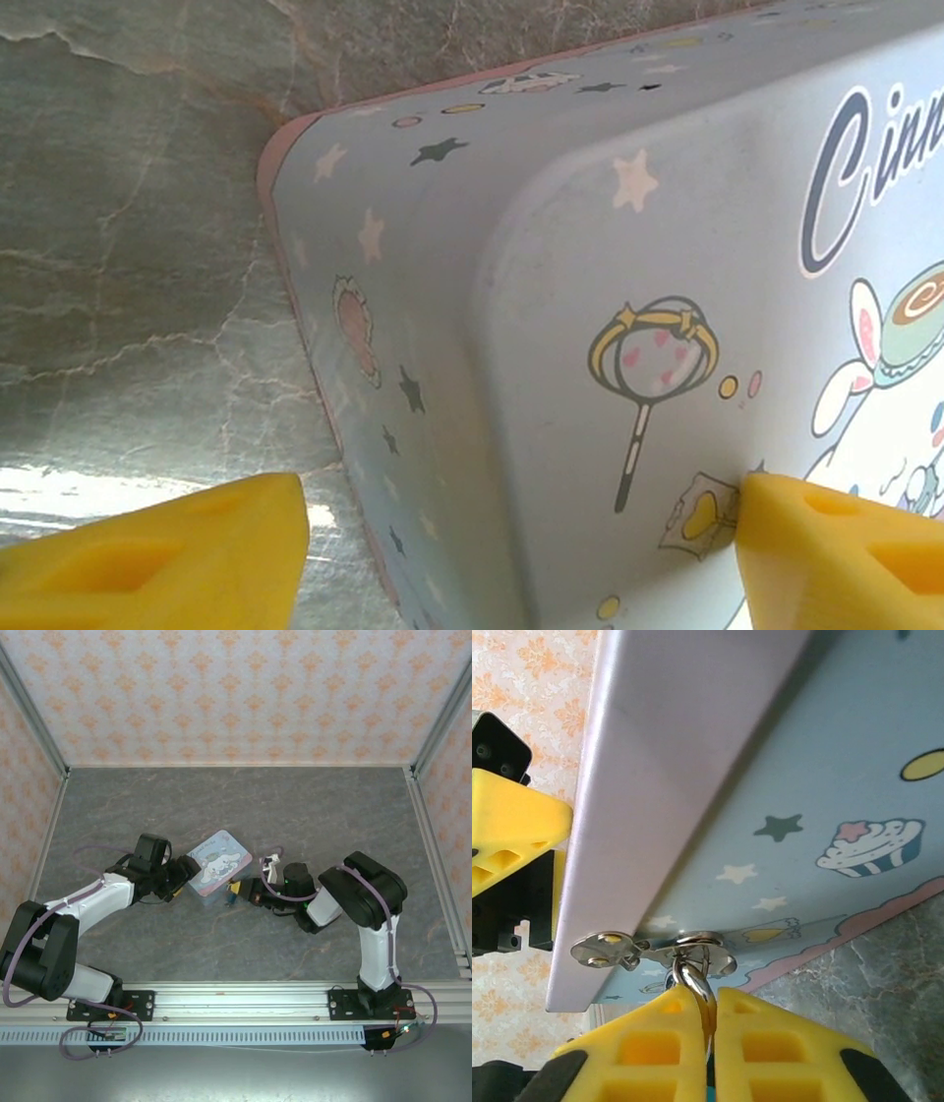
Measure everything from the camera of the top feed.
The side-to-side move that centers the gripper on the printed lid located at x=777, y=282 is three centimetres to the right.
